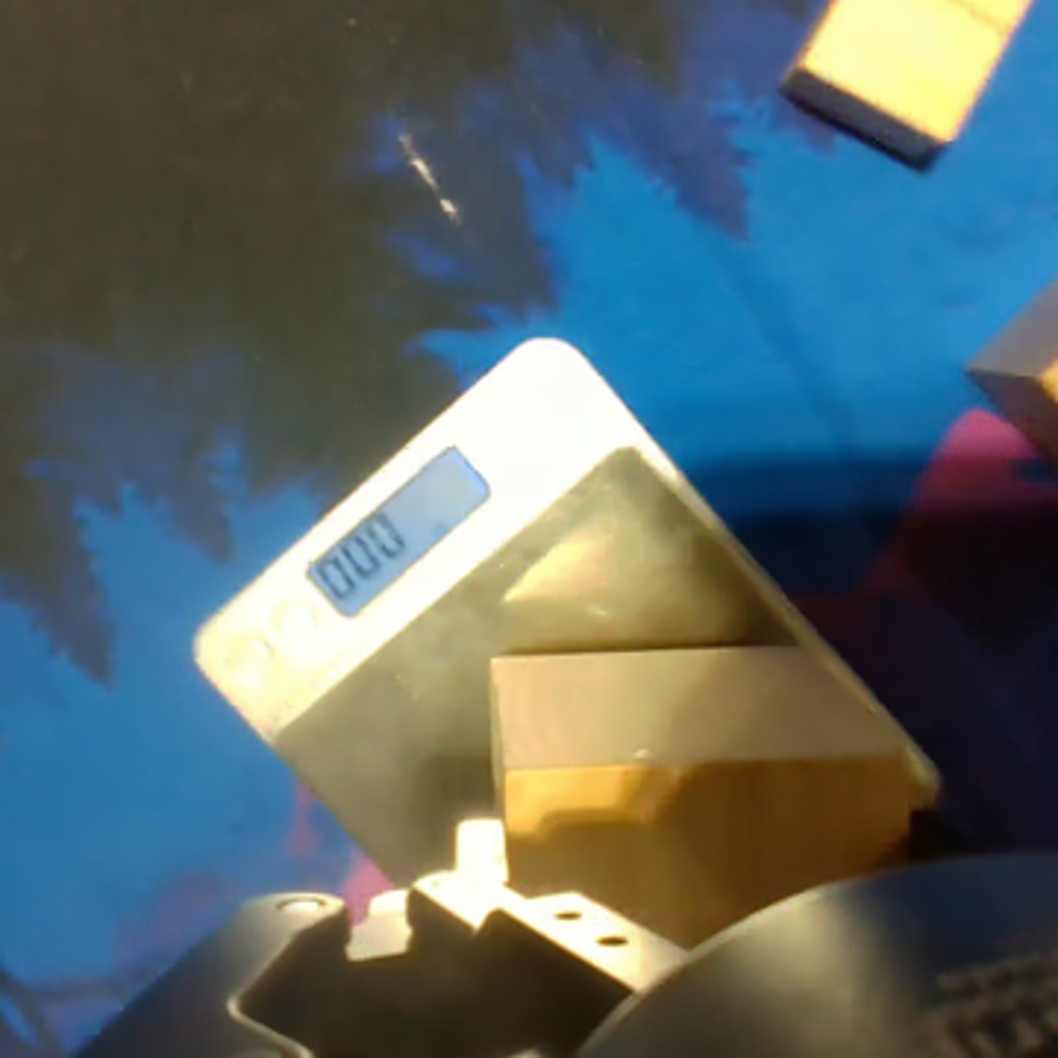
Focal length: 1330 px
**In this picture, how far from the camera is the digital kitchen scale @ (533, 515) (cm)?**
27.5 cm

